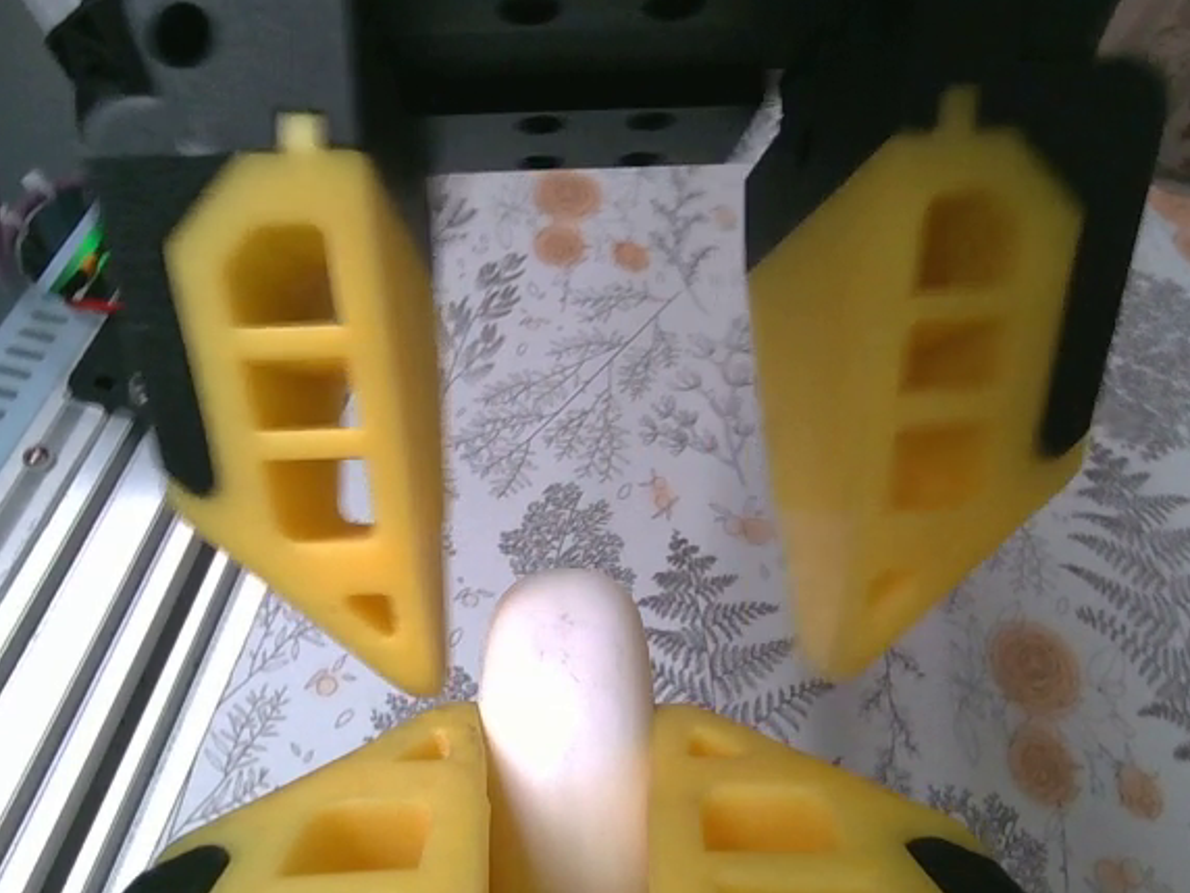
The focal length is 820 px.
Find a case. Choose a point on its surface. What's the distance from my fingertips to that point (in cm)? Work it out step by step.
Where the fingertips would meet: pixel (565, 752), depth ≈ 9.3 cm
Case: pixel (558, 662), depth ≈ 8.6 cm
Forward = object depth − fingertip depth = 8.6 − 9.3 = -0.7 cm
Right of the fingertips ≈ -0.1 cm
Down from the fingertips ≈ -1.2 cm
Straight-line distance = √(forward² + right² + down²) = √((-0.7)² + (-0.1)² + (-1.2)²) = 1.4 cm
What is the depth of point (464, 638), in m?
0.324
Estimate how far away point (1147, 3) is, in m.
0.520
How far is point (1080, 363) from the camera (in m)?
0.083
